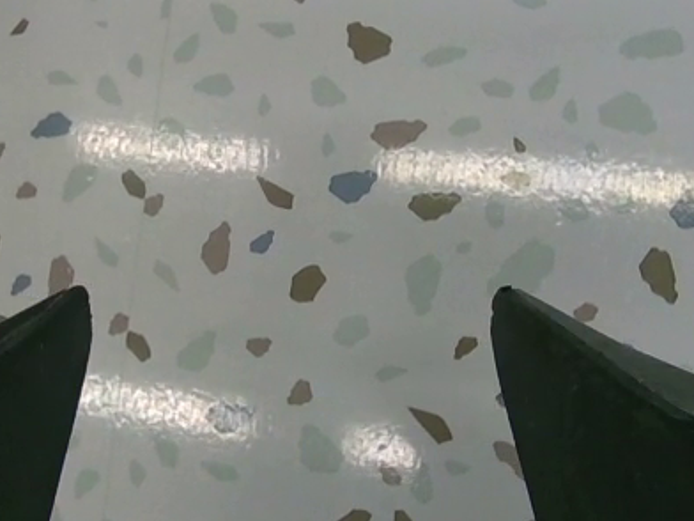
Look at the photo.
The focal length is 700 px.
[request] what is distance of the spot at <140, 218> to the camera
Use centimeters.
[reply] 28.3 cm
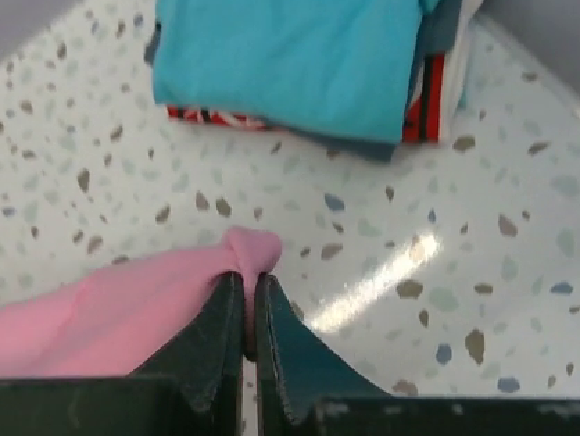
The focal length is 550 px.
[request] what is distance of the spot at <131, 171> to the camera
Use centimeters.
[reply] 53.9 cm
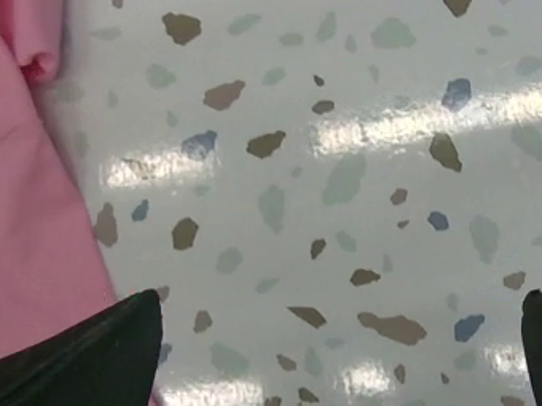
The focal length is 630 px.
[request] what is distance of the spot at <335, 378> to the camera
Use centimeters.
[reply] 28.2 cm
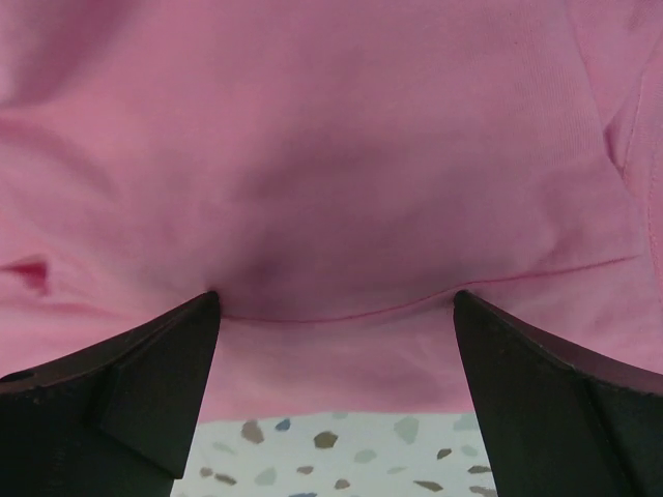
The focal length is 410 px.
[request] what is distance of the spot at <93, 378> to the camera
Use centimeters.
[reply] 7.4 cm
